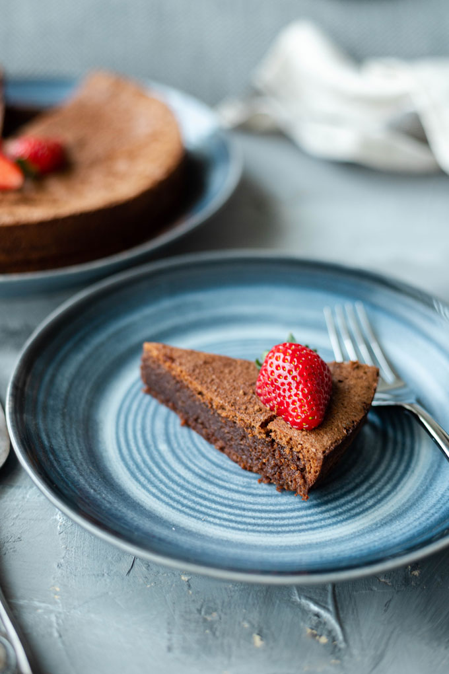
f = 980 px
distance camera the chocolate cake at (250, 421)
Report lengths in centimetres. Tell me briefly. Around 44.9 centimeters.
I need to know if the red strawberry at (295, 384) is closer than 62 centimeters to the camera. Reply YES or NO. YES
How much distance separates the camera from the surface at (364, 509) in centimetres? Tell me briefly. Somewhere near 42.2 centimeters.
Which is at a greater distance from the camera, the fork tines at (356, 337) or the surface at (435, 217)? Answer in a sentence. The surface at (435, 217) lies farther out.
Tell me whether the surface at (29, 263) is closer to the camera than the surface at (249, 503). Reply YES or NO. NO
